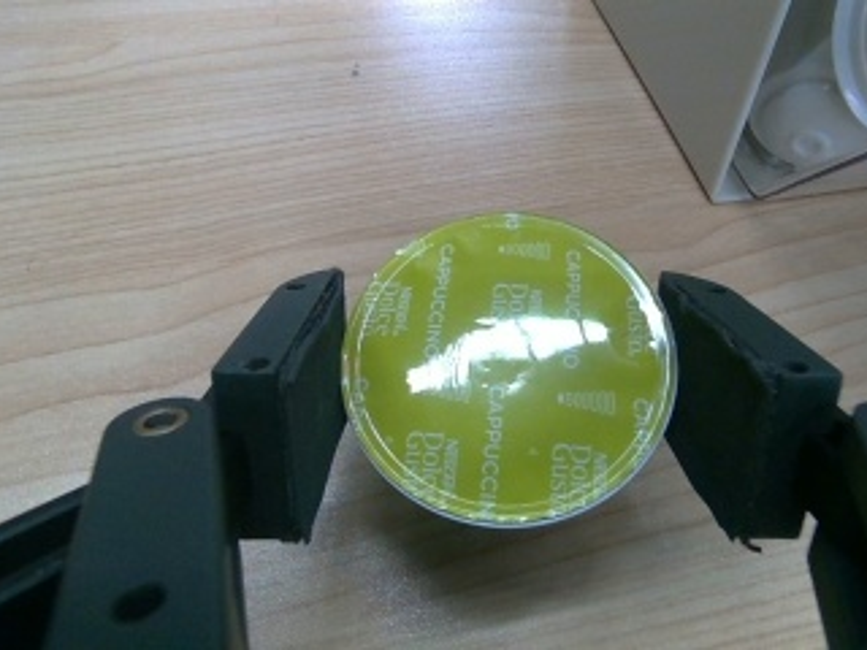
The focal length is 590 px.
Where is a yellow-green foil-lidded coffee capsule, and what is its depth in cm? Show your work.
Pixel: (508, 345)
Opposite edges: (345, 371), (675, 371)
Size in the image = 675 - 345 = 330 px
True size ≈ 4.8 cm
Distance = focal length × true size / size in the image = 590 × 4.8 / 330 = 8.6 cm
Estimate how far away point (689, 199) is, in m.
0.166
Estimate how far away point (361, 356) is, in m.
0.088
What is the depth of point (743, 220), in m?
0.163
